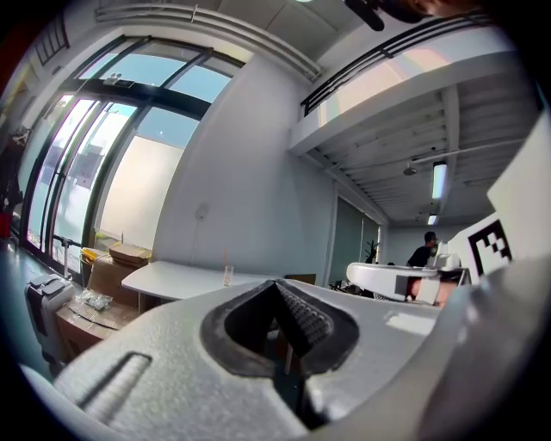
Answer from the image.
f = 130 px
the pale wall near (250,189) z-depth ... 138cm
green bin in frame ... No
